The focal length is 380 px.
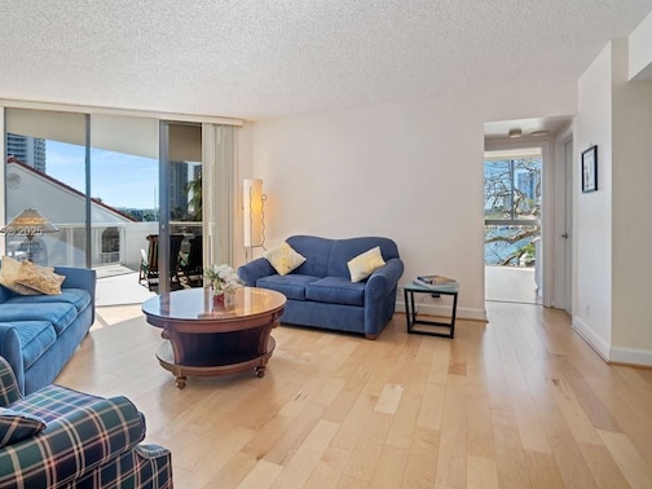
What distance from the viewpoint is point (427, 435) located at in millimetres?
2108

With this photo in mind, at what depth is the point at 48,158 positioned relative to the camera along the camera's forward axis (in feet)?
14.2

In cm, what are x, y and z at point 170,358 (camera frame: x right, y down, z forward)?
(-113, 82, 267)

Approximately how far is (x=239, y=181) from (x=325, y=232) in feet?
4.83

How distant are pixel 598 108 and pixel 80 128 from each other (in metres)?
5.49

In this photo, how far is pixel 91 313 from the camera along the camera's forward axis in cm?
359

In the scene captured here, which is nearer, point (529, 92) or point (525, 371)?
point (525, 371)

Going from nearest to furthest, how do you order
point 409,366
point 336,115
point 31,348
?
point 31,348 < point 409,366 < point 336,115

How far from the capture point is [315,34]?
285cm

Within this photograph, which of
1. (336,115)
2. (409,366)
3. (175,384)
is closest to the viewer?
(175,384)

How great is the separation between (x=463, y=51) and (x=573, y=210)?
213 cm

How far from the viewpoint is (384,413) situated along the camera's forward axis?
232cm

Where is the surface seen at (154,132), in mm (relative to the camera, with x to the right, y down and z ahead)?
(-2346, -1531, 4940)

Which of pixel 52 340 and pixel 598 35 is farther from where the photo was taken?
pixel 598 35

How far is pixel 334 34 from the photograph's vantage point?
2871mm

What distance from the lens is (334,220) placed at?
5.01 m

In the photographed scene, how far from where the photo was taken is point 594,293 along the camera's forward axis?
3.61 metres

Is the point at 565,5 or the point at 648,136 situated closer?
the point at 565,5

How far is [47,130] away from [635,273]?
6125 mm

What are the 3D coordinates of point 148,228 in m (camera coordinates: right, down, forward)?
(-2.55, -0.24, 5.20)

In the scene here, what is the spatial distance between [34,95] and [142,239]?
218 cm

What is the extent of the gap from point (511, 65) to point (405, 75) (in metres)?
0.95

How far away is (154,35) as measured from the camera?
9.02 ft
